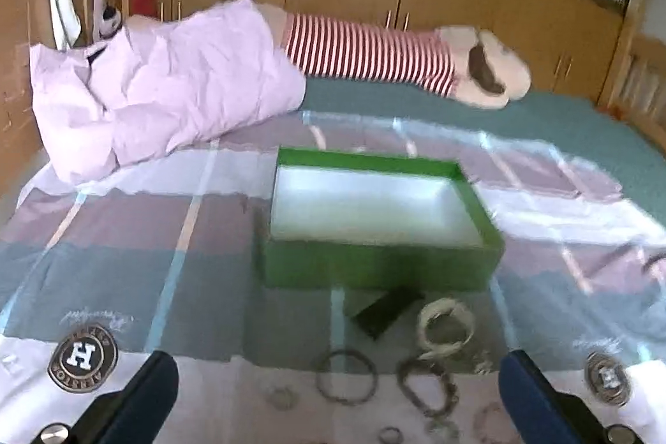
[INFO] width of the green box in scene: 12in
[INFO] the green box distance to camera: 22in
